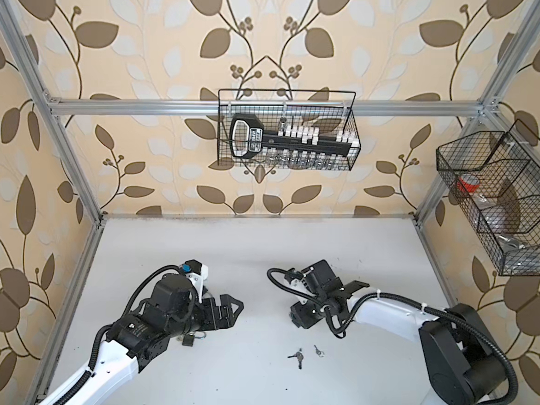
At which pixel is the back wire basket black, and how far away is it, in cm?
(258, 129), 84.0 cm
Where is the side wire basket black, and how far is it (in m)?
(532, 217), 0.743 m
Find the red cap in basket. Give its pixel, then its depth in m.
(468, 183), 0.893 m
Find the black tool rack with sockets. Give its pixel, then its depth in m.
(291, 146), 0.867 m
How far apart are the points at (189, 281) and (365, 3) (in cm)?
73.8
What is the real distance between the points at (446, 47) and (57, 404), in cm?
109.1
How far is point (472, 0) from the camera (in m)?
0.761
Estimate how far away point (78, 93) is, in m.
0.930
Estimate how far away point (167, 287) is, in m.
0.569
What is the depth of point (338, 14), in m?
0.779
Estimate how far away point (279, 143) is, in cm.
85.4
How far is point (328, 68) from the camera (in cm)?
86.9
